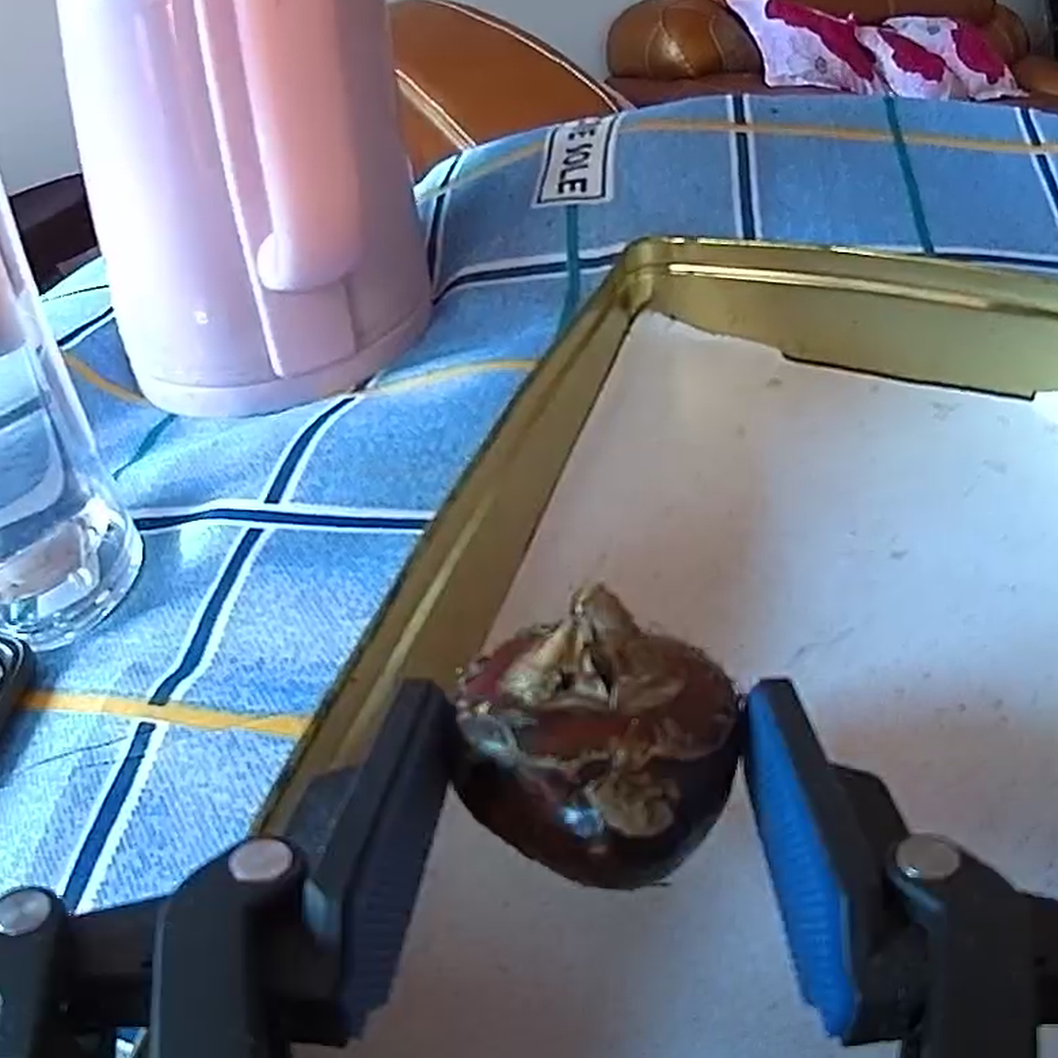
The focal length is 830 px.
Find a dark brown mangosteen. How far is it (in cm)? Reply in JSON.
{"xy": [596, 758], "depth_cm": 10.1}
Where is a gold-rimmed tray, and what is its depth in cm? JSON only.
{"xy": [471, 502], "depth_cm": 16.8}
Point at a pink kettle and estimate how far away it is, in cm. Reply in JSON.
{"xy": [233, 109], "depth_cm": 20.8}
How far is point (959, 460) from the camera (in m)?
0.233
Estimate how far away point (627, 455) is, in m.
0.234
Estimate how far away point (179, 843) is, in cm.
15.1
